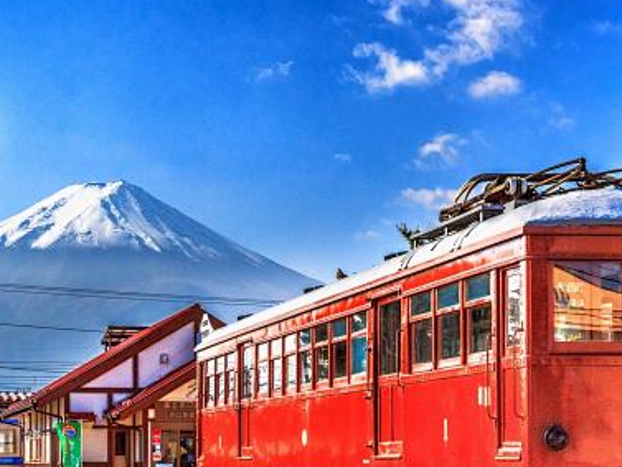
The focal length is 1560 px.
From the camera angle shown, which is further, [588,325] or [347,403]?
[347,403]

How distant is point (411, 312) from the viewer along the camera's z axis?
1715 centimetres

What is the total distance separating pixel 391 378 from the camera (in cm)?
1767

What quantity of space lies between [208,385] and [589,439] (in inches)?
588

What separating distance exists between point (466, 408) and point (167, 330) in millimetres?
26731

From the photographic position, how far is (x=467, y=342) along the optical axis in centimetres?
1554

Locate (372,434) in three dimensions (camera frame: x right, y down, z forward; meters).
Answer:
(0.72, 2.36, 18.31)

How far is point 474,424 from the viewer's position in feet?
50.0

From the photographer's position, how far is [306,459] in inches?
835

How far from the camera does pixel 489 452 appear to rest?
48.6 ft

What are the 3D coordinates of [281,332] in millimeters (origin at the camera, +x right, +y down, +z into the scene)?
(-434, 1447, 22803)

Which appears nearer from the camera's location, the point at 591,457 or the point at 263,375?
the point at 591,457

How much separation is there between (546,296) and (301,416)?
7.80m

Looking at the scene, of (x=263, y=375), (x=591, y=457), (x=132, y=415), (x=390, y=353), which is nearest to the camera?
(x=591, y=457)

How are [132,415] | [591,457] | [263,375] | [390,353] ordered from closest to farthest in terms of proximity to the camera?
[591,457] < [390,353] < [263,375] < [132,415]

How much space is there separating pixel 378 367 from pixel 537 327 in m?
4.09

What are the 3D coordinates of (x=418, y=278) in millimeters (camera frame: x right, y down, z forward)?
(1162, 483, 16955)

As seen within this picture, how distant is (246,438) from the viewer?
81.9 feet

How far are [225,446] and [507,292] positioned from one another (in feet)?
41.8

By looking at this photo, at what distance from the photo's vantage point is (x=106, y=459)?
4004 cm

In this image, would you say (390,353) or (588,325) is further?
(390,353)

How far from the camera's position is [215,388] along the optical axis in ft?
91.2

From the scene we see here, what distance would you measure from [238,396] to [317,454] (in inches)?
201
